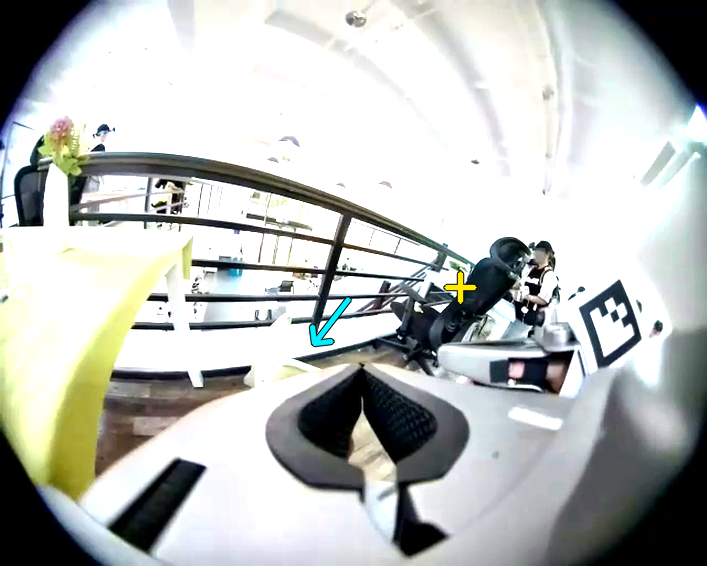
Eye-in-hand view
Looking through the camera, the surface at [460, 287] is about 1.21 m away.
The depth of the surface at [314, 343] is 1.08 m.
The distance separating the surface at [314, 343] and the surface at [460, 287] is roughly 1.19 m.
